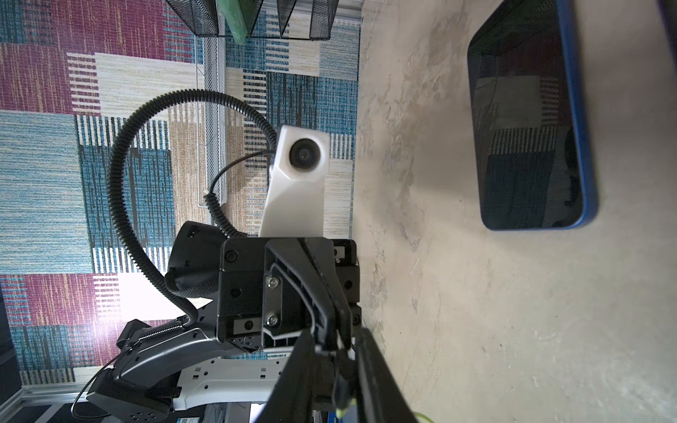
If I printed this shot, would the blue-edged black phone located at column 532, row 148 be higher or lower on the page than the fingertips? higher
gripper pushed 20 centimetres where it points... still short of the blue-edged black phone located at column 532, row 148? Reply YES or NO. NO
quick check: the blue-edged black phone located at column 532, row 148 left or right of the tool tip right
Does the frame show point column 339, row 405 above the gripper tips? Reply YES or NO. NO
